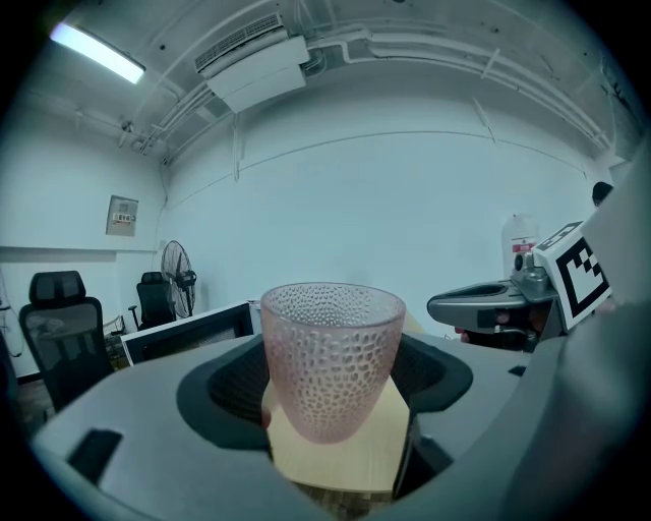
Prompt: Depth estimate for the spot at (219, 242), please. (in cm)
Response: 139.8 cm

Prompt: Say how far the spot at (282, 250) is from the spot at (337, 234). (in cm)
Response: 47.2 cm

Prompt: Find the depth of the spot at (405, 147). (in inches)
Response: 40.3 in

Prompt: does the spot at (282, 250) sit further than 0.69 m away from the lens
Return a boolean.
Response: true

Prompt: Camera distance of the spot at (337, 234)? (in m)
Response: 1.147 m

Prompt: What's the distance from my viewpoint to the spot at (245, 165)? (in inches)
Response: 52.9 in

